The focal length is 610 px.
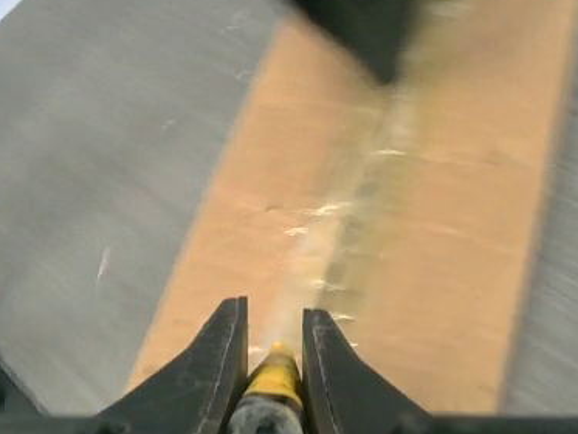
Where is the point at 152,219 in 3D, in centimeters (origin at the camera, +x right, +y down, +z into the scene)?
(-10.2, 0.2, 45.5)

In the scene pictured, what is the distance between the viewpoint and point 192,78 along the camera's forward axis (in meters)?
0.51

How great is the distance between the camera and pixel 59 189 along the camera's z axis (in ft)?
1.62

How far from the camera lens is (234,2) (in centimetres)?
53.9

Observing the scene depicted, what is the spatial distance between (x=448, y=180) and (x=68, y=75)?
1.320 feet

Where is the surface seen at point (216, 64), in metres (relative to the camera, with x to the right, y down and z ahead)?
(-0.061, -0.126, 0.510)

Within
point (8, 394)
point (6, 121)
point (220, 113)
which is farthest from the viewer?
point (6, 121)

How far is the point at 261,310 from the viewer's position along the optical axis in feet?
0.93

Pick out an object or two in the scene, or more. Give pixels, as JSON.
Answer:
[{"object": "yellow-tipped cutter", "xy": [276, 380]}]

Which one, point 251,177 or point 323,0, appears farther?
point 251,177

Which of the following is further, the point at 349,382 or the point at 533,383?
the point at 533,383

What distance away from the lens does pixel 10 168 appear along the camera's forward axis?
1.718 feet

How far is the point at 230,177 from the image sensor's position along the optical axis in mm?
323

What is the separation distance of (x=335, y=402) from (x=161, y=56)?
0.49 m

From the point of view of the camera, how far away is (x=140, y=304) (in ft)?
1.39

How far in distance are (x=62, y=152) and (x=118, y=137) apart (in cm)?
5.2

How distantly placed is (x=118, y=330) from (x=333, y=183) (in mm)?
205

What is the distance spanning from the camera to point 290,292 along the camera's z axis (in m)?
0.28
